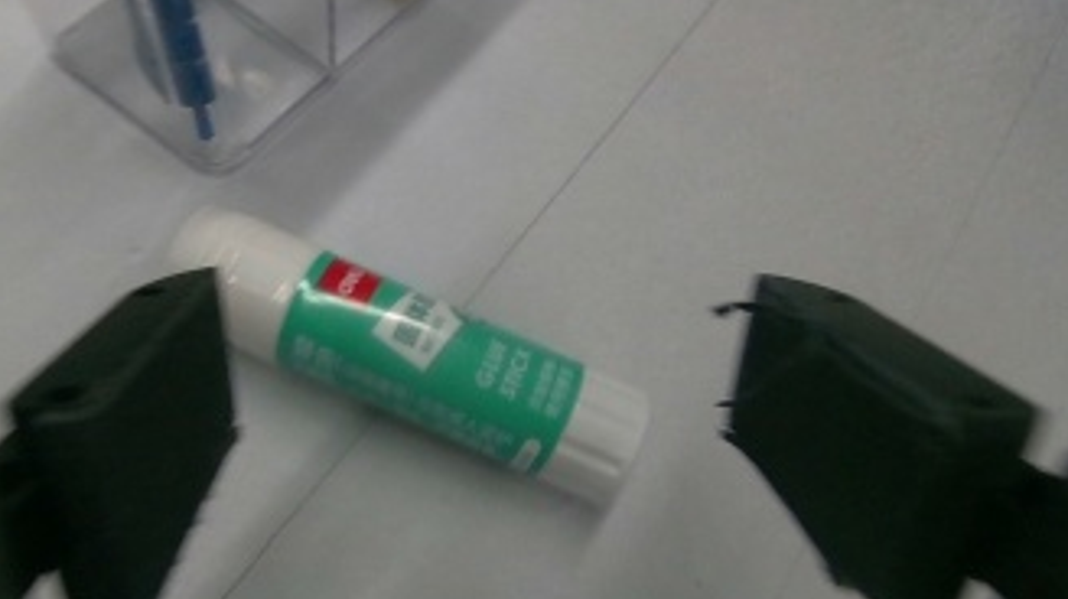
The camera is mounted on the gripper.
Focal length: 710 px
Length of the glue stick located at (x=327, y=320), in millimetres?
97mm
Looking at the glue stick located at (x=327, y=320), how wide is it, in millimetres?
23mm
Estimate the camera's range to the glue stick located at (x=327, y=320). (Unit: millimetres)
135mm
